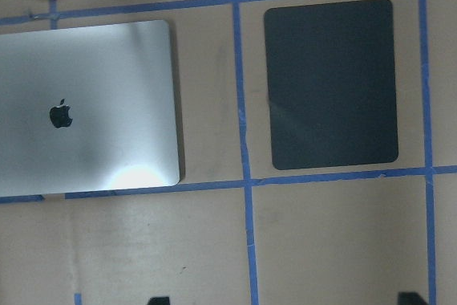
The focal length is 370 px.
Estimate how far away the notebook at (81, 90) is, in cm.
49.0
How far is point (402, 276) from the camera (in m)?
0.500
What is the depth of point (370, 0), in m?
0.474
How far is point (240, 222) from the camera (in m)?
0.503
